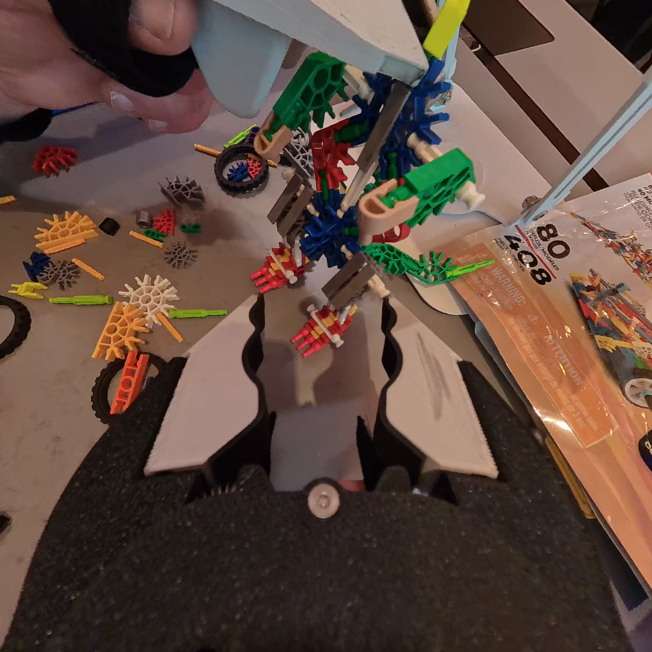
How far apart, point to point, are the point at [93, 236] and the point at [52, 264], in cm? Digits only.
3.2
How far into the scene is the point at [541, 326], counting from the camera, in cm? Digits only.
18.8
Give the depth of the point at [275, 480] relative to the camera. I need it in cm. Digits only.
16.4
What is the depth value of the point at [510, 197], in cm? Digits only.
23.6
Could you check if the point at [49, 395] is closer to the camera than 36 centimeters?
Yes.
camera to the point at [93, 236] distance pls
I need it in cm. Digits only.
20.2
